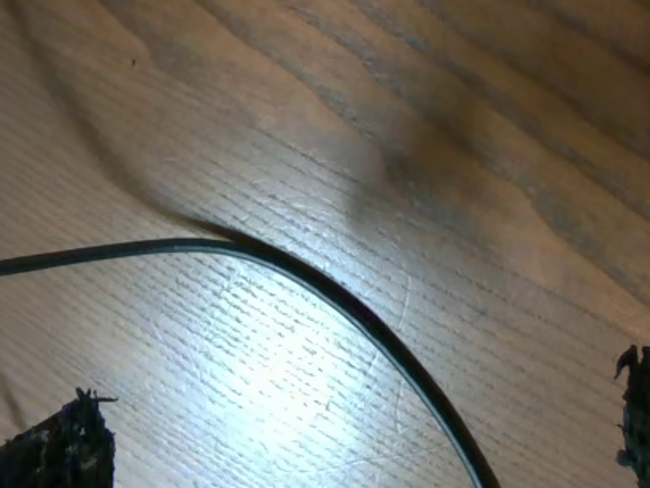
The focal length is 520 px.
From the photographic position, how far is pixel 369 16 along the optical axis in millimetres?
140

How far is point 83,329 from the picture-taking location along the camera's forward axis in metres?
0.193

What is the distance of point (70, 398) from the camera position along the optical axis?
203 mm

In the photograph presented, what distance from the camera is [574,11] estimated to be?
127 millimetres

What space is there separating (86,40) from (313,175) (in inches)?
3.33

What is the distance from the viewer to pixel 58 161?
178 millimetres

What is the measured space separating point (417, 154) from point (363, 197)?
0.066ft

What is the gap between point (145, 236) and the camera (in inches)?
6.94

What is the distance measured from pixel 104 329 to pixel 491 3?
0.543ft

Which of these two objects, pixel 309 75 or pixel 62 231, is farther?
pixel 62 231

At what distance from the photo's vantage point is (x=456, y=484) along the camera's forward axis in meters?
0.167

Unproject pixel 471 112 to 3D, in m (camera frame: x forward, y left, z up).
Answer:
(0.139, -0.040, 0.036)

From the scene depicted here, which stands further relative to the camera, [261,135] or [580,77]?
[261,135]

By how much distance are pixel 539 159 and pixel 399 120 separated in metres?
0.040

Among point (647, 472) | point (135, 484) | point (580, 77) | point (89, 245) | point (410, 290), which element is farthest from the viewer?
point (135, 484)

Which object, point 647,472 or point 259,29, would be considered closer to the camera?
point 647,472

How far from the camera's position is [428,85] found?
14.0 centimetres

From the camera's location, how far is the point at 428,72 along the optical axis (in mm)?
140

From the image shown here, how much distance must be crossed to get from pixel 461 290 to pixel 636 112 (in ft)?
0.217

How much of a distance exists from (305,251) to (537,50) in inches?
3.41

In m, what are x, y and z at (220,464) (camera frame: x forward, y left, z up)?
(0.191, 0.038, -0.081)

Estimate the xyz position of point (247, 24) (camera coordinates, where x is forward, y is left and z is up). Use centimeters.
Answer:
(15.0, 2.2, 6.4)

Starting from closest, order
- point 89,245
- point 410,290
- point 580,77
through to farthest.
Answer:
1. point 580,77
2. point 410,290
3. point 89,245
